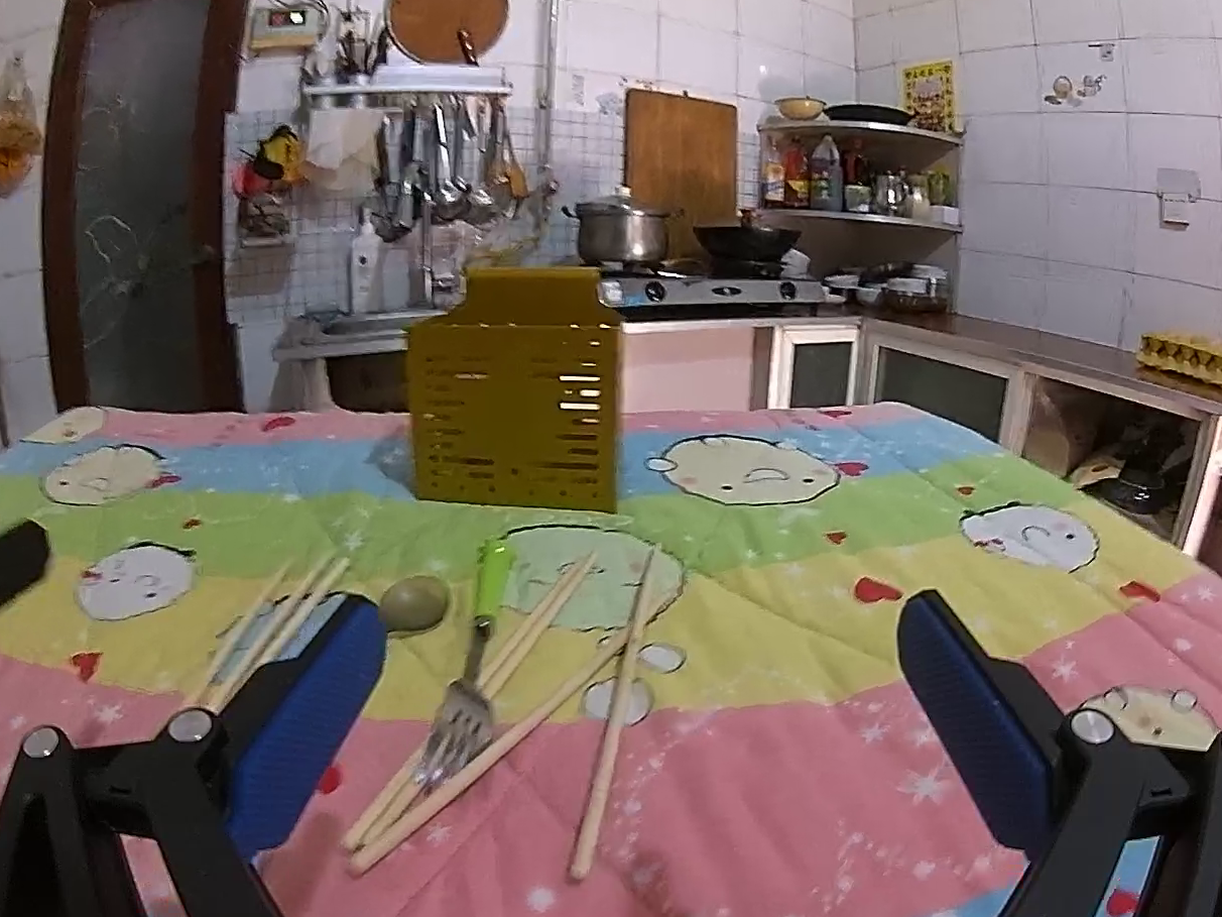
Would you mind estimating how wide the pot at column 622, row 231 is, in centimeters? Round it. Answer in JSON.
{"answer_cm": 23}
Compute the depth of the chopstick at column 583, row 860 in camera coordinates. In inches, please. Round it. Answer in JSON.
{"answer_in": 6}
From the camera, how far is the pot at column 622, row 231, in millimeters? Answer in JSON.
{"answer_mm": 1528}
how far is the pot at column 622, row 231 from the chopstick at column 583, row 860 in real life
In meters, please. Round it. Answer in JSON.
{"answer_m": 1.49}
